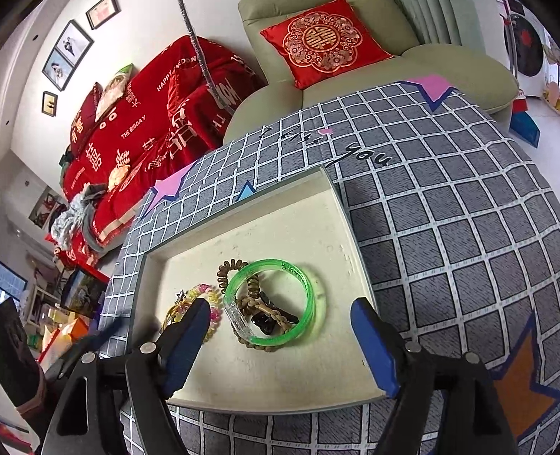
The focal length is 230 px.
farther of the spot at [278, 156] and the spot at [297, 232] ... The spot at [278, 156].
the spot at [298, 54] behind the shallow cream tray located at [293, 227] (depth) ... 45.3 centimeters.
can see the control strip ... No.
